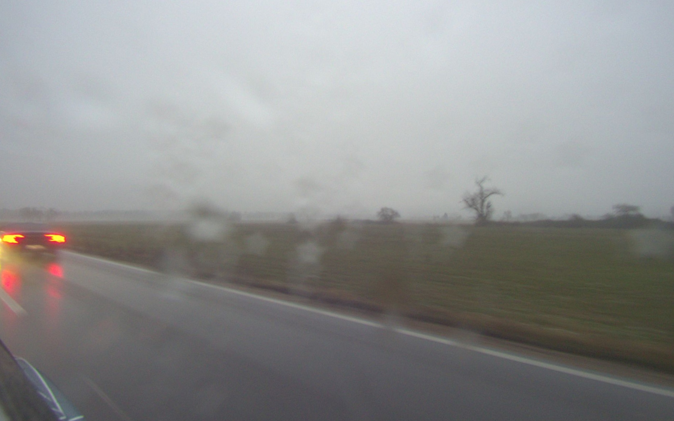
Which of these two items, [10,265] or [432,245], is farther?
[432,245]

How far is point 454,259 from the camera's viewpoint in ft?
77.0

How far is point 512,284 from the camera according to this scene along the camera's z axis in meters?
14.7

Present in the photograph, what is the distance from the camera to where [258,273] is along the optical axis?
57.6 feet

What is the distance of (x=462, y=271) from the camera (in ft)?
59.4

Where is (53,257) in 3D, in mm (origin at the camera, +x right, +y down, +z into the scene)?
(-9957, 1620, 12459)

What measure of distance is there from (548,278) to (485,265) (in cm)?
455

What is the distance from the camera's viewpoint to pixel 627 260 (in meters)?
23.2

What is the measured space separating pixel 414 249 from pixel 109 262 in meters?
23.1

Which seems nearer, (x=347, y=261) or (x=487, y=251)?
(x=347, y=261)

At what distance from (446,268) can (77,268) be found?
16195 mm

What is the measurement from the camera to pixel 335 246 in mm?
35262

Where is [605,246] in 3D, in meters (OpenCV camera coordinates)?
(24.08, 3.10, 32.59)

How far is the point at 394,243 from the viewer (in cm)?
3947

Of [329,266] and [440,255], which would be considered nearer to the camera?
[329,266]

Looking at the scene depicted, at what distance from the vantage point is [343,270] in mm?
18630

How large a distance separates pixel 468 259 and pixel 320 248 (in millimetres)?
13925

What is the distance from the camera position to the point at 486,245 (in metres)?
35.2

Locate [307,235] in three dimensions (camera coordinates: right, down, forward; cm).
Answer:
(-454, 377, 5533)

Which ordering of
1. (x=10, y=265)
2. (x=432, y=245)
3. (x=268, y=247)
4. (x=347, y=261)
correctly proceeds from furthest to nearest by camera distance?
(x=432, y=245), (x=268, y=247), (x=347, y=261), (x=10, y=265)

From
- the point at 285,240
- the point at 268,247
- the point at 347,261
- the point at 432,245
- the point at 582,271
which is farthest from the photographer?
the point at 285,240

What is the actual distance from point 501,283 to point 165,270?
13009mm

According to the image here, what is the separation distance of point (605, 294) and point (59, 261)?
19.4m
